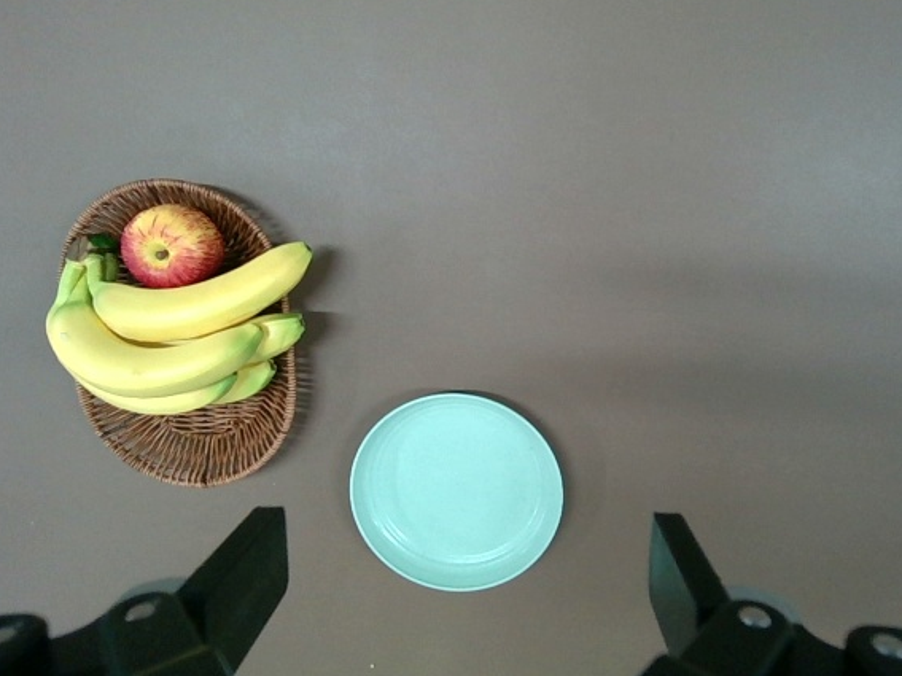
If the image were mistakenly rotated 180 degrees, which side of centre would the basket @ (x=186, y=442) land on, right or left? right
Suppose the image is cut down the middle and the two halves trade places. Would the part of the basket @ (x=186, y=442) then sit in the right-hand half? yes
